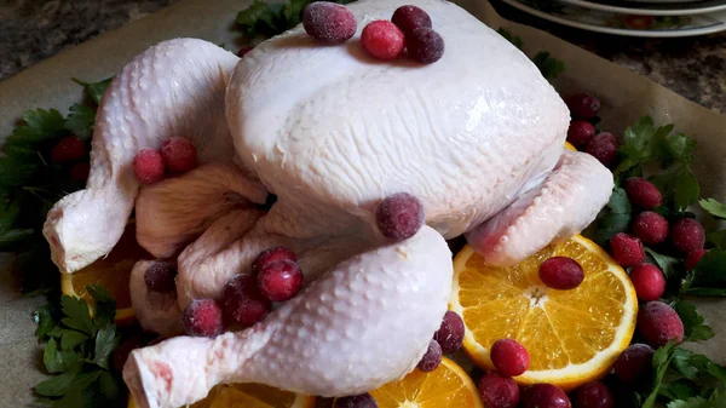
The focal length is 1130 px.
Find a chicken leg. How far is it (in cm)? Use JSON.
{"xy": [133, 128], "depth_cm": 46.6}
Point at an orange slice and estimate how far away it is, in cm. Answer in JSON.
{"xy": [546, 312], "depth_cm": 48.2}
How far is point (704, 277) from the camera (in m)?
0.498
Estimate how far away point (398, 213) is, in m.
0.412
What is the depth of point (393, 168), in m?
0.422
